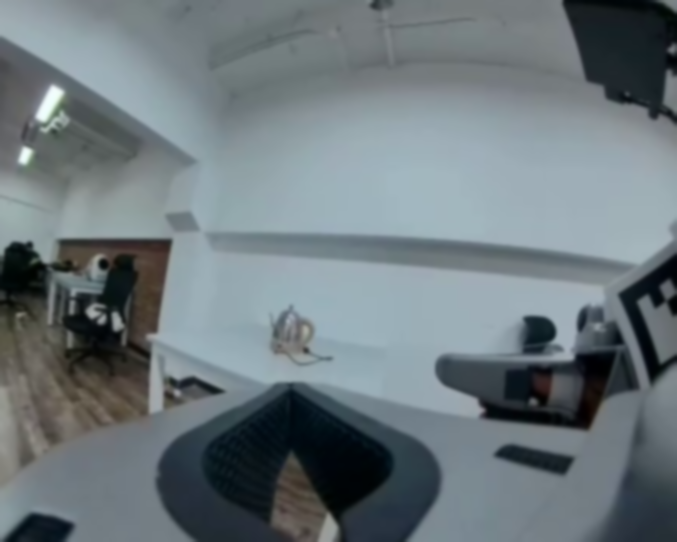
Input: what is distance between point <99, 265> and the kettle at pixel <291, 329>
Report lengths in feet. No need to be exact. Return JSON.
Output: {"value_ft": 10}
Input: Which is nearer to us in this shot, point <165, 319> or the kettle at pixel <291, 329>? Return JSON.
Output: {"value": "kettle at pixel <291, 329>"}
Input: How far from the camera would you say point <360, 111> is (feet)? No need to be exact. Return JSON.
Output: {"value_ft": 5}
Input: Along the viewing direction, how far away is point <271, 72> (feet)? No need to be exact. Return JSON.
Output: {"value_ft": 6}
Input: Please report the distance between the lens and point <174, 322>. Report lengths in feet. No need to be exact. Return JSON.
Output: {"value_ft": 6}
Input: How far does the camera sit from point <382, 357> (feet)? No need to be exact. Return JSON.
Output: {"value_ft": 4}
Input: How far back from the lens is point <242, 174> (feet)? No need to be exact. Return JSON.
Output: {"value_ft": 6}
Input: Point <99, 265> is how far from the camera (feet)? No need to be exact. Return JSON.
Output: {"value_ft": 7}
